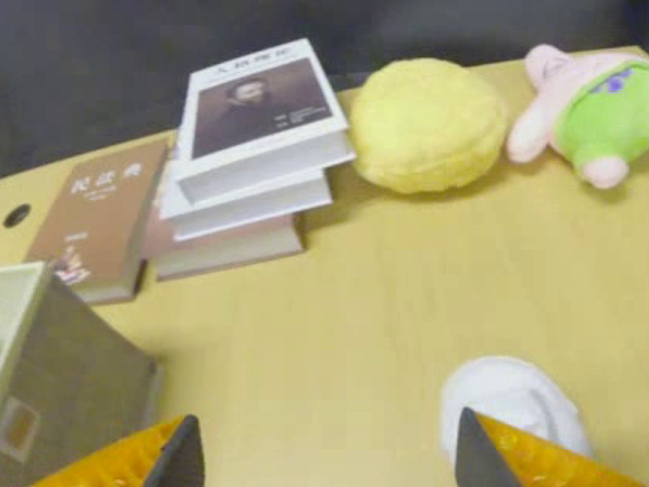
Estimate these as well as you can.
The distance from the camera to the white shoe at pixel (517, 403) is 27.6 centimetres.
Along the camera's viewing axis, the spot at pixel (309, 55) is 60.7 centimetres out.
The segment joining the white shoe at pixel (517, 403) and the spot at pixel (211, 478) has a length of 23.8 centimetres.
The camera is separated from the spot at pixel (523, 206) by 46.8 centimetres.
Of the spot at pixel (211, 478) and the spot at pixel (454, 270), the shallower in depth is the spot at pixel (211, 478).
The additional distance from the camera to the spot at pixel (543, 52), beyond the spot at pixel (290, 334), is 14.2 centimetres.
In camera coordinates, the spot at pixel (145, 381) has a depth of 42.2 centimetres.
